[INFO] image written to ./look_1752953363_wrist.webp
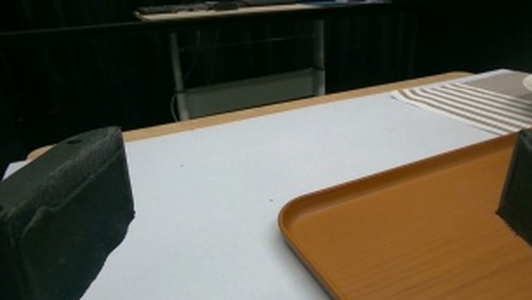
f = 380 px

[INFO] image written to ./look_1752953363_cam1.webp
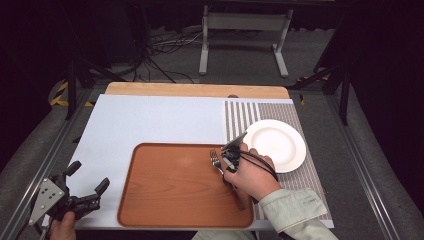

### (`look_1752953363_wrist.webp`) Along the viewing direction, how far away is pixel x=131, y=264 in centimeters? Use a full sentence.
The camera is separated from pixel x=131, y=264 by 25.5 cm.

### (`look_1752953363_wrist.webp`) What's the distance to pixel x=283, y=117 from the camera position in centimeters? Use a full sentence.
The depth of pixel x=283, y=117 is 51.5 cm.

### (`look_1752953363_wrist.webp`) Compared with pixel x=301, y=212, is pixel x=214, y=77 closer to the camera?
No.

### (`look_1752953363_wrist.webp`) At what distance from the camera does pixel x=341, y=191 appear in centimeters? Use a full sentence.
The camera sees pixel x=341, y=191 at a depth of 30.3 cm.

